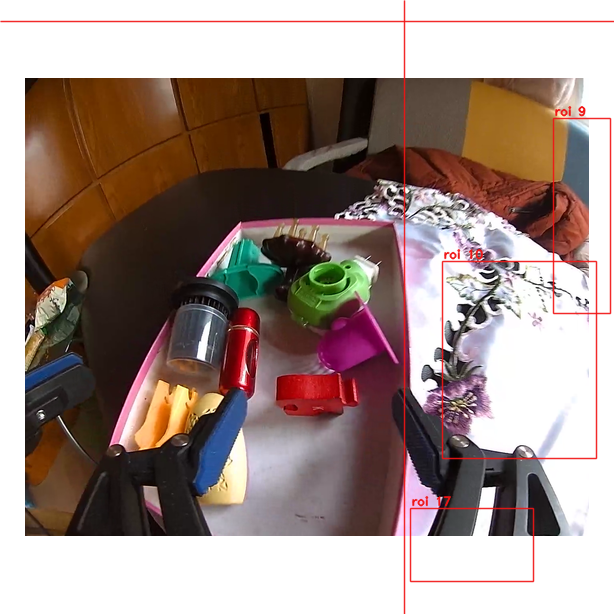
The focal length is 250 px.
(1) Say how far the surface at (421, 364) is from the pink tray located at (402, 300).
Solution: 5.1 cm
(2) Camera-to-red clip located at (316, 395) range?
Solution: 12.7 cm
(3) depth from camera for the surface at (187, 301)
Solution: 17.7 cm
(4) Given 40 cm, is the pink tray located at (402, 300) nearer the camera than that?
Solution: Yes
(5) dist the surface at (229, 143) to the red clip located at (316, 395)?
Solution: 112.0 cm
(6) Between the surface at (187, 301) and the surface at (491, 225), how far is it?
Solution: 41.5 cm
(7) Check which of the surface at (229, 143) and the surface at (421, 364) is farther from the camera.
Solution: The surface at (229, 143)
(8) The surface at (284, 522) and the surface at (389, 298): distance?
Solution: 19.0 cm
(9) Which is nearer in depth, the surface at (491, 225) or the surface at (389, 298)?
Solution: The surface at (389, 298)
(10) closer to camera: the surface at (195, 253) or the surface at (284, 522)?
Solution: The surface at (284, 522)
